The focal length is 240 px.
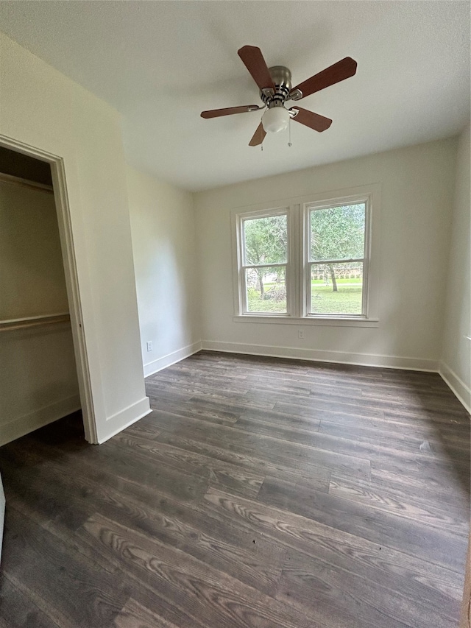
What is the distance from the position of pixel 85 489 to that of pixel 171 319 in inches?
95.0

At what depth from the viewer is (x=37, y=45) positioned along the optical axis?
1455 mm

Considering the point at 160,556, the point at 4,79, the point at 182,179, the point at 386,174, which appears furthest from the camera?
the point at 182,179

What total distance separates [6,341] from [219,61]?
264 centimetres

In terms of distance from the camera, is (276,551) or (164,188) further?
(164,188)

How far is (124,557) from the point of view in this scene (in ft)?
3.64

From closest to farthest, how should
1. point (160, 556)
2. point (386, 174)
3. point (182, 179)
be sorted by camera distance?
point (160, 556) → point (386, 174) → point (182, 179)

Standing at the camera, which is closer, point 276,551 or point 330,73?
point 276,551

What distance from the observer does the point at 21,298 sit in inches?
83.5

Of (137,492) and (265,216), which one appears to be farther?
(265,216)

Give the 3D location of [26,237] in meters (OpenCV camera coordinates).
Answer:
(-1.83, -0.67, 2.13)

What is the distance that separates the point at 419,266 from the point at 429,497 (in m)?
2.48

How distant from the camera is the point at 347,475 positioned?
5.00ft

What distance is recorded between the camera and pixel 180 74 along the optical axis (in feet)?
5.53

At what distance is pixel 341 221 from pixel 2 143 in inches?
131

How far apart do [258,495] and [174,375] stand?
80.7 inches

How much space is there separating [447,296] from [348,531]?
2.79 meters

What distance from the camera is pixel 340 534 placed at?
1187 millimetres

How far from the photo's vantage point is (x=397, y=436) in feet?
6.10

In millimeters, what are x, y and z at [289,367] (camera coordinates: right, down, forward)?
(740, 735, 3320)

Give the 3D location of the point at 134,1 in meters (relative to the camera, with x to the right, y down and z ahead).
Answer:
(-0.51, -1.58, 1.23)

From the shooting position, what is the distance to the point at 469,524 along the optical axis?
1.20 metres

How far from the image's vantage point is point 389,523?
48.5 inches
